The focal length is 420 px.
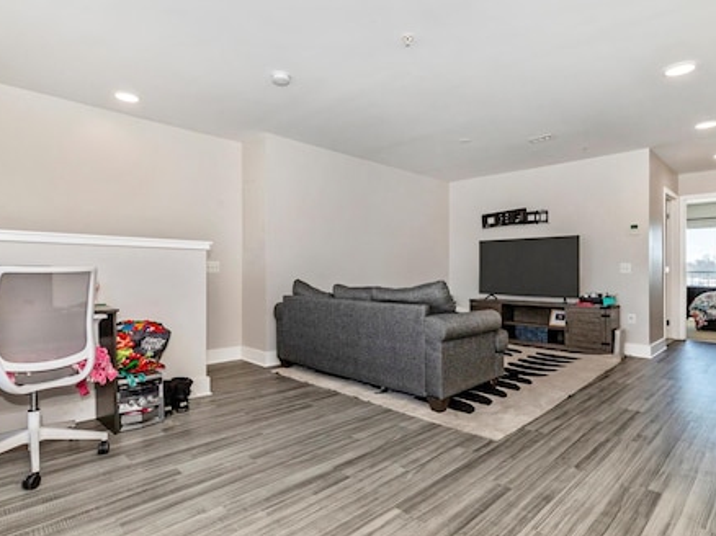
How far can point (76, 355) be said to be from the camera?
226 cm

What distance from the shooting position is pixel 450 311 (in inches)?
132

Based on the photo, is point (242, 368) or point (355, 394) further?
point (242, 368)

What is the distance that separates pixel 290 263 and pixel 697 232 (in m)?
9.61

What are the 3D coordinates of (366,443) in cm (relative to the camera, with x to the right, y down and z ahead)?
(6, 107, 258)

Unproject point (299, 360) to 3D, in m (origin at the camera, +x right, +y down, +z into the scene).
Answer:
(-0.58, 0.93, 4.25)

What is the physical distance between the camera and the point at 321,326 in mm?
3958

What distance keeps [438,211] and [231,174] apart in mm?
3562

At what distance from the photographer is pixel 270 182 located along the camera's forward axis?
464 cm

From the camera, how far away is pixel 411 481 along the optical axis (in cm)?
213

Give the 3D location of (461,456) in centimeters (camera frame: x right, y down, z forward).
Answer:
(59, 107, 238)

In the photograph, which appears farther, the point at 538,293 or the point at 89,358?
the point at 538,293

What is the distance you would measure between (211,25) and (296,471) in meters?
2.63

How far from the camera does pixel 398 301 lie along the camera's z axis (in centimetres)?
345

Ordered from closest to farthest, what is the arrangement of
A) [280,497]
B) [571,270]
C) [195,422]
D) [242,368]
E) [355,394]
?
[280,497], [195,422], [355,394], [242,368], [571,270]

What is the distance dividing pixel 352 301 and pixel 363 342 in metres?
0.38

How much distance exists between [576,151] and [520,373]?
2.93 m

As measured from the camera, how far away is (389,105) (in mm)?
3770

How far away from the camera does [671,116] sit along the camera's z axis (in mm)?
3896

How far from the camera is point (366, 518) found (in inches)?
71.6

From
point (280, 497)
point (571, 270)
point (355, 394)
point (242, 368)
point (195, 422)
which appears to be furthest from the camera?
point (571, 270)

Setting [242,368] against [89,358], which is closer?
[89,358]

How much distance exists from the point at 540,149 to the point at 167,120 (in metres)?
4.29
